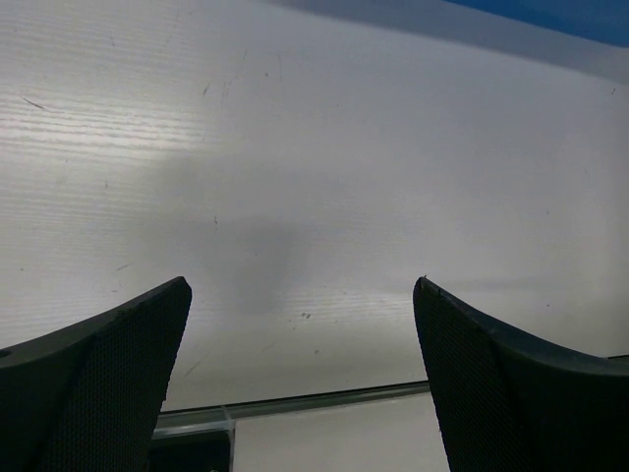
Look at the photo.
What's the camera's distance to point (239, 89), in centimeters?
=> It's about 30.3 centimeters away.
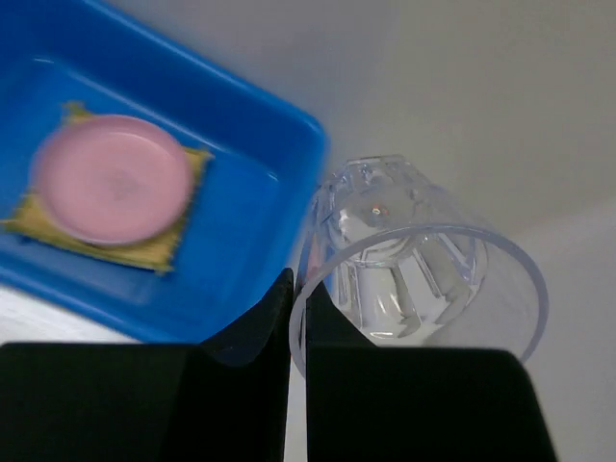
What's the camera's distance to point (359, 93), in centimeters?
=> It's about 50.1 centimeters away.
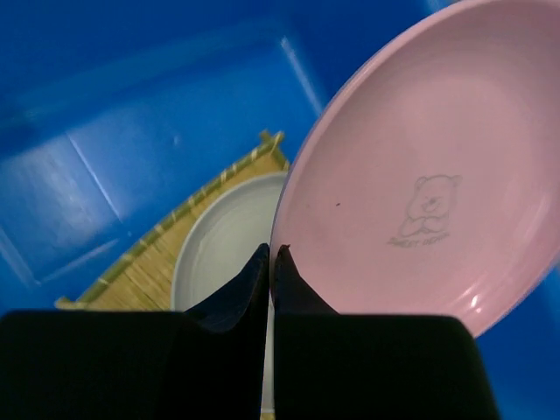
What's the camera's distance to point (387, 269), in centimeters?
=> It's about 19.1 centimeters away.
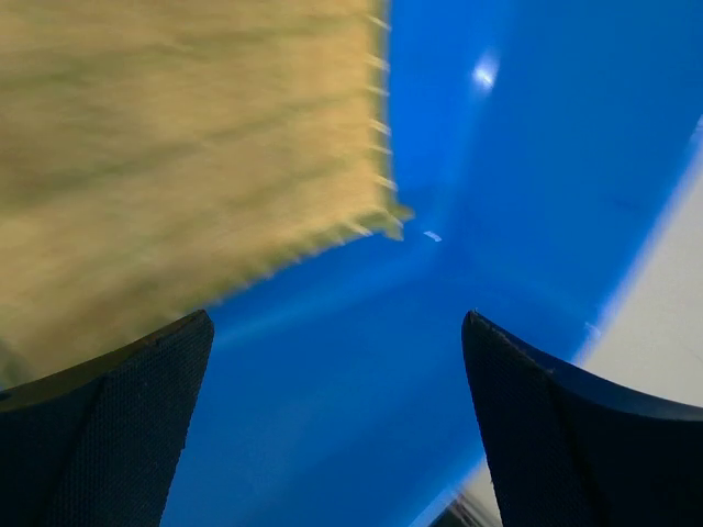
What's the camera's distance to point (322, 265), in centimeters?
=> It's about 28.1 centimeters away.
